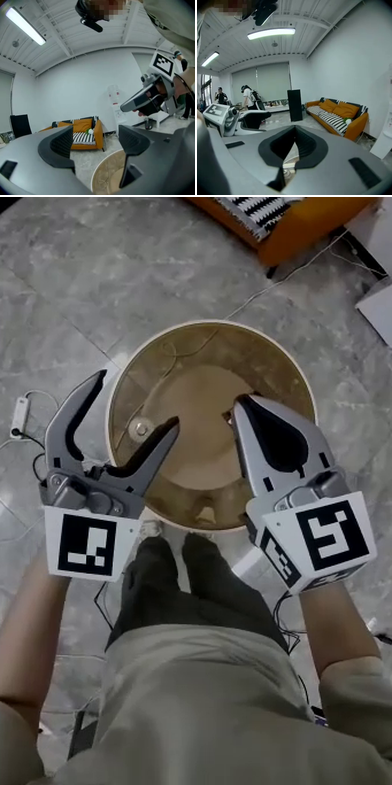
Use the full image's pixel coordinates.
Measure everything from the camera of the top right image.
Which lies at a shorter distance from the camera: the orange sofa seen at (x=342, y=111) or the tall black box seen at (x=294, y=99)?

The orange sofa, by the look of it.

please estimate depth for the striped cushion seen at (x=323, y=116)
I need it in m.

Roughly 1.275 m from the viewpoint.

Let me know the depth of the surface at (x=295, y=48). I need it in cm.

217.4 cm or so.

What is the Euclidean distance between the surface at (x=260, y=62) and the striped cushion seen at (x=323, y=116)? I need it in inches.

Close to 140.2 in.

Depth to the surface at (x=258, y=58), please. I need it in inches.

94.2 in from the camera.

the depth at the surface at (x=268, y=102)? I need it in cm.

About 293.4 cm from the camera.

